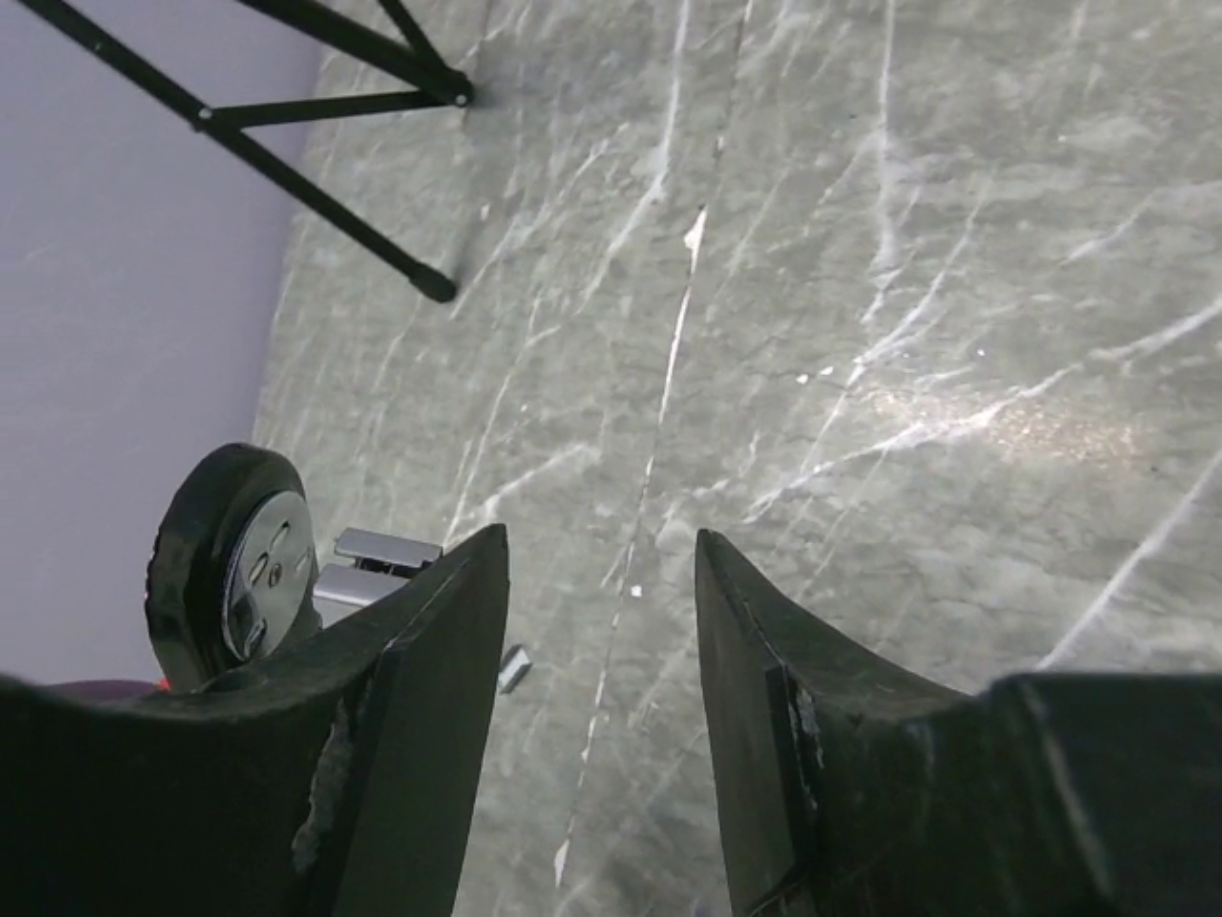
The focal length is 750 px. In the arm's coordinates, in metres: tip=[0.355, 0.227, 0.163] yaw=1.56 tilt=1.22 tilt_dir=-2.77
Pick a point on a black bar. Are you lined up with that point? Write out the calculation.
Black bar: at (350, 106)
Spot straight below the gripper: (930, 565)
Error right in the picture: about -0.274 m
Error up in the picture: about 0.262 m
Picture right, in the arm's axes = (cos(yaw), sin(yaw)) = (cos(1.56), sin(1.56)) = (0.011, 1.000)
Picture up, in the arm's axes = (-sin(yaw), cos(yaw)) = (-1.000, 0.011)
Move = error right * picture right + error up * picture up = -0.274 * (0.011, 1.000) + 0.262 * (-1.000, 0.011) = (-0.265, -0.271) m
Goal = tip + move = (0.355, 0.227) + (-0.265, -0.271) = (0.090, -0.044) m
Length of the move = sqrt((-0.265)^2 + (-0.271)^2) = 0.379 m
Lined up (within 0.02 m)? 0.379 >= 0.02, so no
